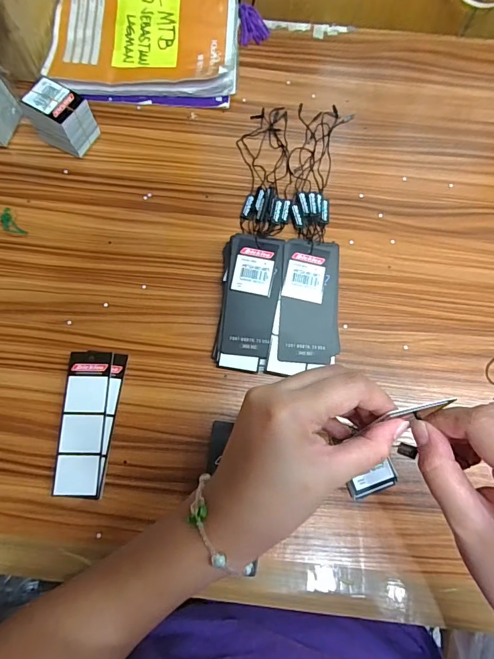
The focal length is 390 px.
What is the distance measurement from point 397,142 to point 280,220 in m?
0.16

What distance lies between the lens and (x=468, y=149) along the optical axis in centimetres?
42.5

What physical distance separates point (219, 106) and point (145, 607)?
1.501 feet

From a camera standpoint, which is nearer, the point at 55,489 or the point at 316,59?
the point at 55,489

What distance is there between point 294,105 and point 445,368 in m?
0.32

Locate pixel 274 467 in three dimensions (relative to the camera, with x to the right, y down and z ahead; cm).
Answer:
(1.4, 6.8, 19.3)

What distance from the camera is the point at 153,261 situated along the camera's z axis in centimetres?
38.8

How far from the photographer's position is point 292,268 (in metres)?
0.36

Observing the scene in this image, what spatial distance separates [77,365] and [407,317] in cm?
30.7

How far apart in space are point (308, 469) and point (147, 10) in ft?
1.70

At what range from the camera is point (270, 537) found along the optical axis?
203 mm

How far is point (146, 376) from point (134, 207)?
0.18m

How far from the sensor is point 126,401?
0.34m

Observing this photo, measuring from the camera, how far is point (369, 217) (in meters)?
0.40

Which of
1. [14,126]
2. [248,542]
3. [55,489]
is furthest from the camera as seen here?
[14,126]

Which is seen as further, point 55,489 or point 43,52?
point 43,52

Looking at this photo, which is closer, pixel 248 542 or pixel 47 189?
pixel 248 542

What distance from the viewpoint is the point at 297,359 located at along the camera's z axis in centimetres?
35.2

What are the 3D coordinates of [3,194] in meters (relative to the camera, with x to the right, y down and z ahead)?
(-0.252, -0.140, 0.407)

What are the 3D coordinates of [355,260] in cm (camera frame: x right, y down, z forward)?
(10.8, -6.9, 38.9)

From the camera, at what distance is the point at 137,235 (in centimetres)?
39.5

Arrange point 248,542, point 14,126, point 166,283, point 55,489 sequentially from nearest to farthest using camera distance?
point 248,542
point 55,489
point 166,283
point 14,126

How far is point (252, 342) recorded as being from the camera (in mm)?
354
